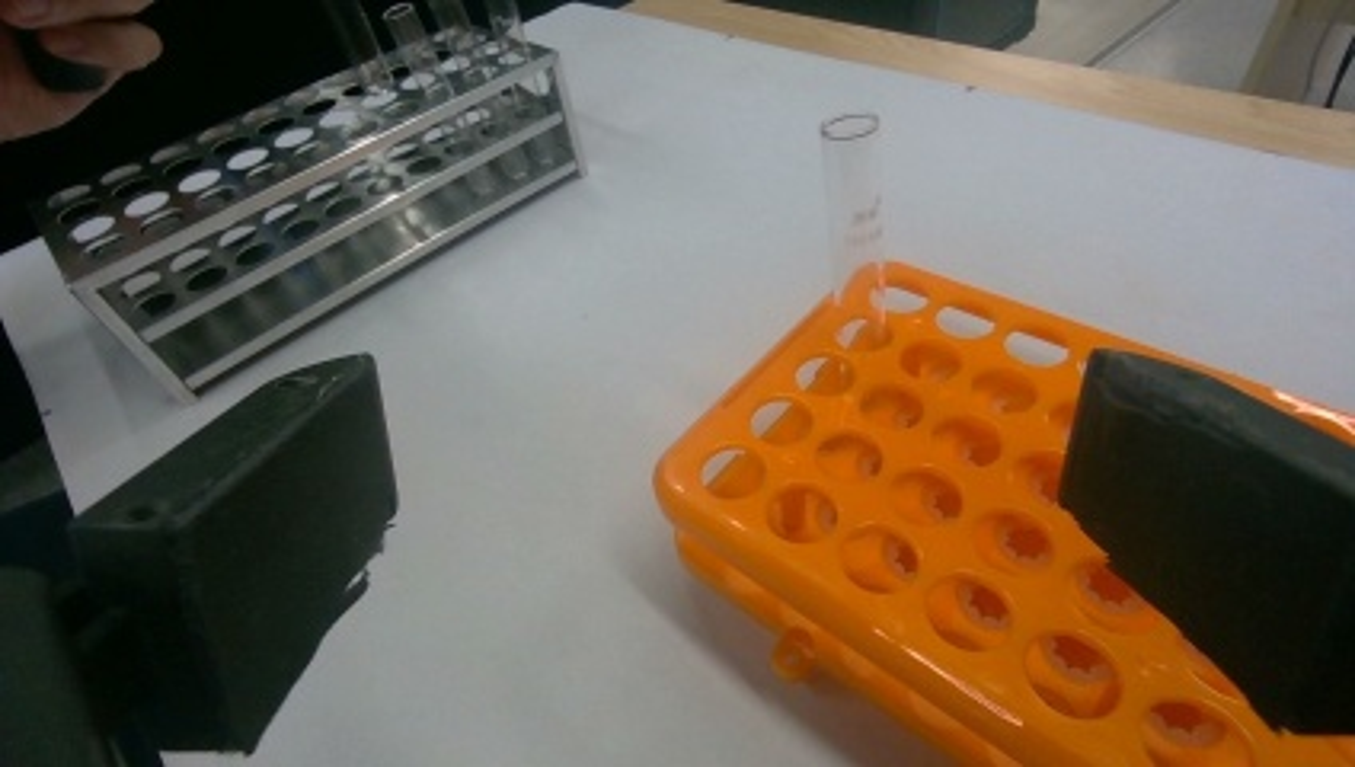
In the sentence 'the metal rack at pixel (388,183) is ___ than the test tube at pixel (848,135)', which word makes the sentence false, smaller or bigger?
smaller

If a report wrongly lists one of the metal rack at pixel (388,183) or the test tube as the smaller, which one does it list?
the metal rack

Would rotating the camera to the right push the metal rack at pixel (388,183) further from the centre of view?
yes

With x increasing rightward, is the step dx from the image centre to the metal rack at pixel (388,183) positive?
no

